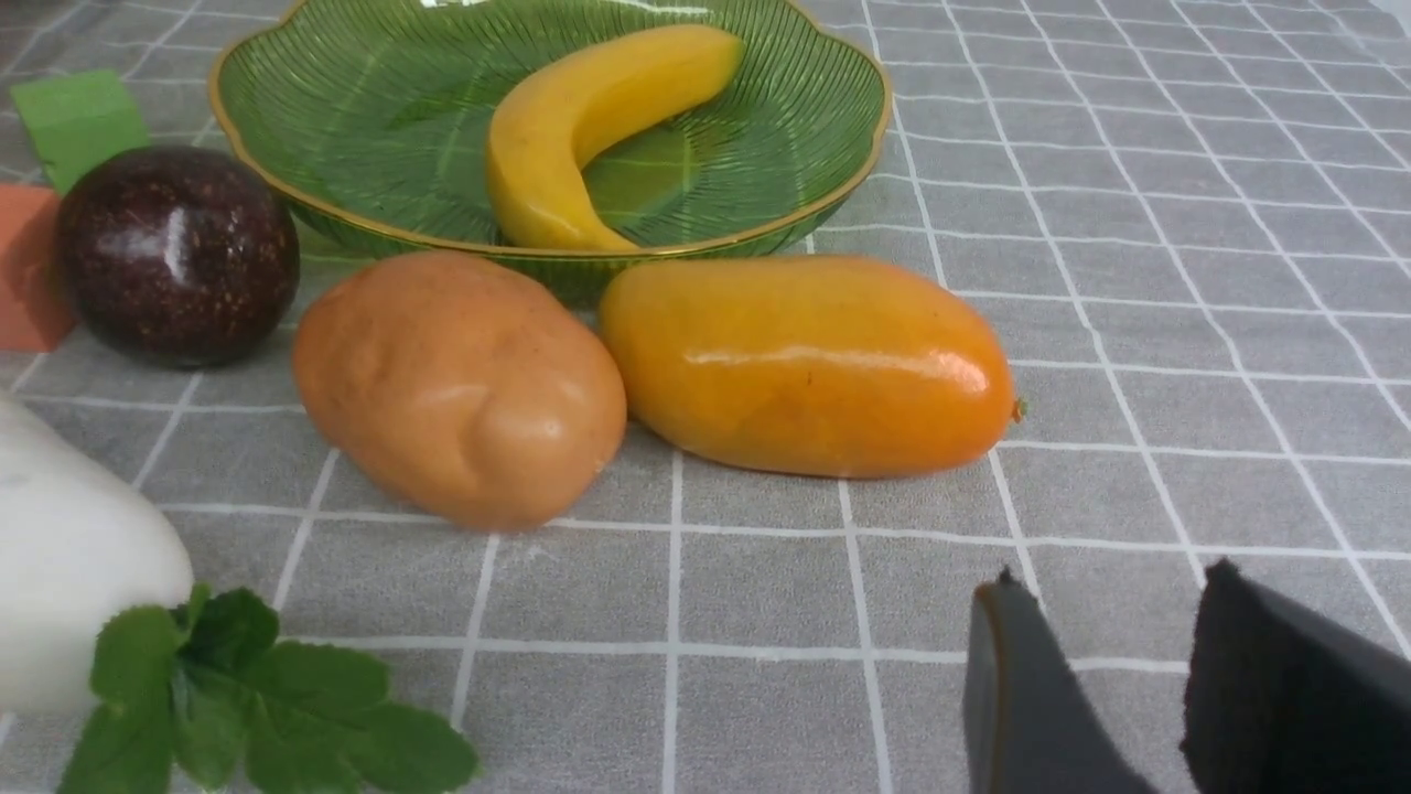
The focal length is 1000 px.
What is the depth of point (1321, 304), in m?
0.374
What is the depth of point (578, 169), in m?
0.351
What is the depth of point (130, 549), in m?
0.203
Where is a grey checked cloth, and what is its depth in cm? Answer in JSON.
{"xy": [1159, 332], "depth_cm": 35.6}
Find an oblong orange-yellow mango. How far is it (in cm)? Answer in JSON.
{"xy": [805, 364], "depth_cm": 26.3}
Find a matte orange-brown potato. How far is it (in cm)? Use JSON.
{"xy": [458, 387], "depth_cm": 23.4}
